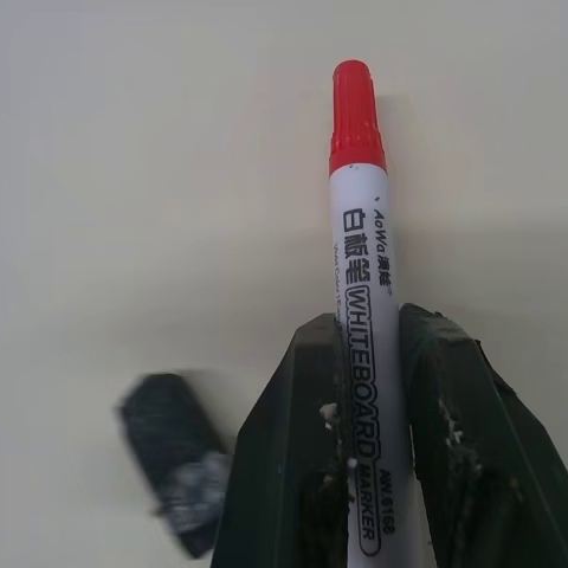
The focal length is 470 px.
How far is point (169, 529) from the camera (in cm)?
10.0
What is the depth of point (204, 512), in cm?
9.8
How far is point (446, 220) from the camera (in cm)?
12.2
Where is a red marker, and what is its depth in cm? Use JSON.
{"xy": [383, 531], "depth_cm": 8.1}
